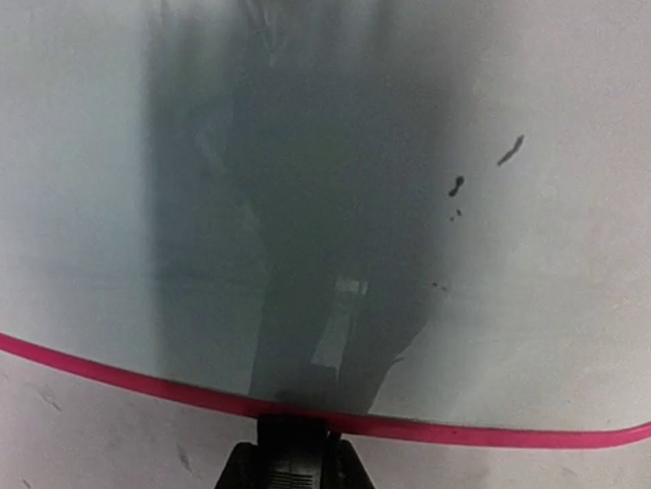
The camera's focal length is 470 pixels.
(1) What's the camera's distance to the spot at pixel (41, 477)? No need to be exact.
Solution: 11 centimetres
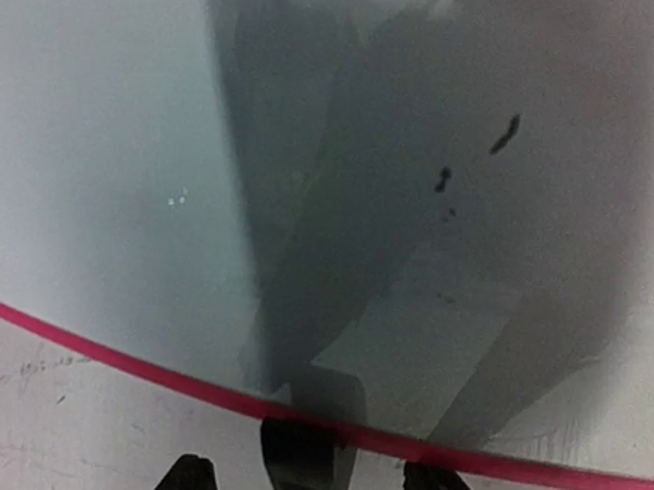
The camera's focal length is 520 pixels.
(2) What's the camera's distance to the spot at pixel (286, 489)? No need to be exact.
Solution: 9 centimetres
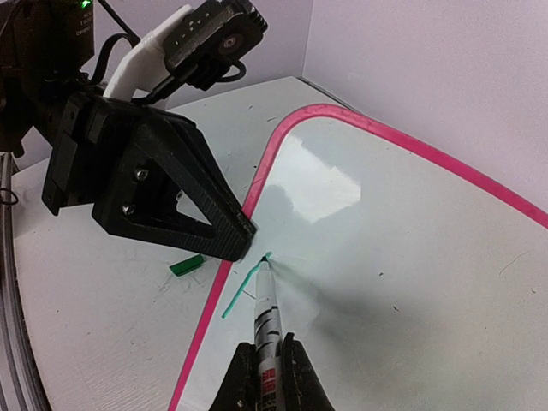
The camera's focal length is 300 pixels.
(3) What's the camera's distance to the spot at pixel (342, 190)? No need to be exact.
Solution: 12 centimetres
